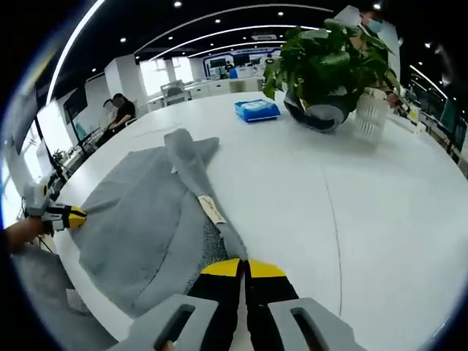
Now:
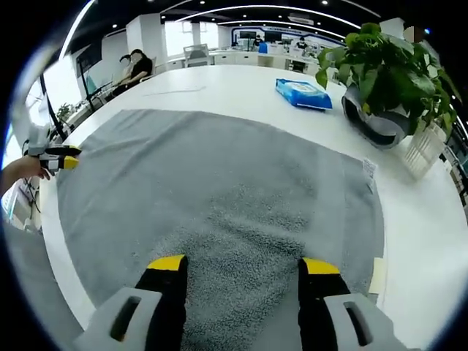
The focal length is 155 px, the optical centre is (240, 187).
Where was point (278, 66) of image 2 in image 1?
[251, 88]
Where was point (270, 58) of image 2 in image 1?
[241, 81]
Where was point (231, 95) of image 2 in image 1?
[200, 126]
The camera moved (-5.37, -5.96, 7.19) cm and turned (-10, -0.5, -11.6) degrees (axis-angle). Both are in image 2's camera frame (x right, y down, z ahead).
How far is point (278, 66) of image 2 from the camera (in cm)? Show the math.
Same point in image 1: (251, 88)
Lens distortion: too large to triangulate
Estimated depth ≈ 276.8 cm
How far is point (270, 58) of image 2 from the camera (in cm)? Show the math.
Same point in image 1: (241, 81)
Lens distortion: too large to triangulate
Estimated depth ≈ 220.7 cm
